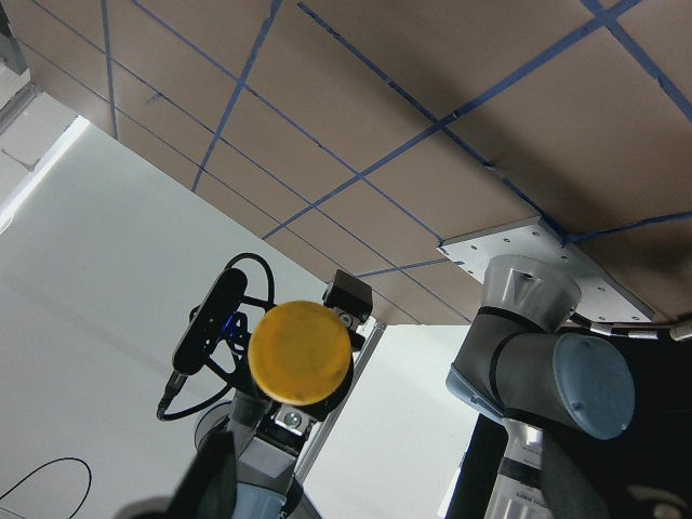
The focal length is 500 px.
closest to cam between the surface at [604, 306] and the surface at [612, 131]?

The surface at [612, 131] is the nearer one.

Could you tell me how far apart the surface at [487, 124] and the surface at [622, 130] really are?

I get 14.4 centimetres.

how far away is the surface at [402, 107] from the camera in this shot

That's 63.3 centimetres.

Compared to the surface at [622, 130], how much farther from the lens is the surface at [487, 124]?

Around 9.1 centimetres, I think.

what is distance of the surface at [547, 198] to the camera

Somewhere near 64.3 centimetres.

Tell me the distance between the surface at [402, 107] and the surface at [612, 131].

Estimated: 24.5 centimetres.

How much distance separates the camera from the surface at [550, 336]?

Estimated at 63.2 centimetres.

